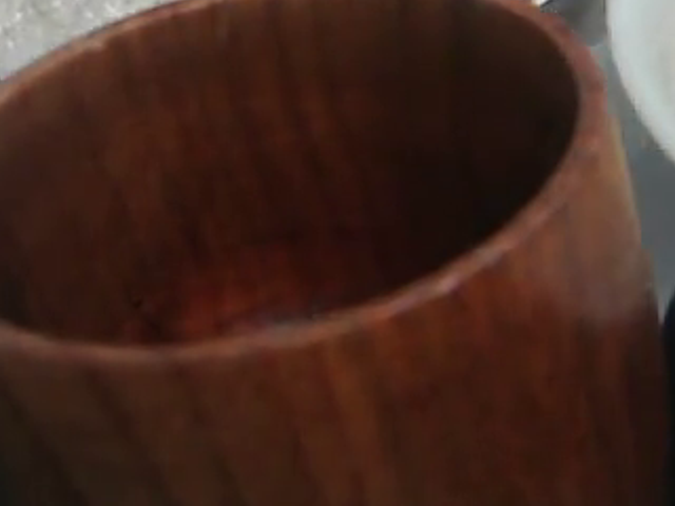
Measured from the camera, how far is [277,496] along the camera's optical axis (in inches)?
2.98

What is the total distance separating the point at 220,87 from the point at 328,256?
0.028 m

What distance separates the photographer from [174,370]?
0.231 ft

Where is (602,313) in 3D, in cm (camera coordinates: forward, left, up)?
(8.7, -2.2, -0.5)

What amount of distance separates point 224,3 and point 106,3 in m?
0.132

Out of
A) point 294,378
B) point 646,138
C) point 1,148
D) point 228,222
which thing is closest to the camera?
point 294,378

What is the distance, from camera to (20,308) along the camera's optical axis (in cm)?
11.1

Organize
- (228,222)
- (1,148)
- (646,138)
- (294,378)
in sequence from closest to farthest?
(294,378)
(1,148)
(228,222)
(646,138)

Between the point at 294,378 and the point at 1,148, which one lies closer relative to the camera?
the point at 294,378

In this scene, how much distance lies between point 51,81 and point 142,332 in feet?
0.113

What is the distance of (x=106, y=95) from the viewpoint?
0.393 feet

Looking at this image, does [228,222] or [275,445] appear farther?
[228,222]

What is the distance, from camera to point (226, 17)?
0.121 m

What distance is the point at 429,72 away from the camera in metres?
0.119

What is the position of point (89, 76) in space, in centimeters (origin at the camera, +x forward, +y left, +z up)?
(11.8, 2.9, 2.0)

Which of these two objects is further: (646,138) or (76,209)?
(646,138)

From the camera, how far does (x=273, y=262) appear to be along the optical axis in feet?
0.457

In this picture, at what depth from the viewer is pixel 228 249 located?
0.450 feet

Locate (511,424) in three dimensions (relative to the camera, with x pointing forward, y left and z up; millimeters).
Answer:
(81, -13, -13)

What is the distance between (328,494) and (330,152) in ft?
0.202

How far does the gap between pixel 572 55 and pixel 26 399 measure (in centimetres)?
5.7

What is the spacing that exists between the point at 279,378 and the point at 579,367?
0.027m

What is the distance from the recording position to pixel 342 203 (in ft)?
0.441
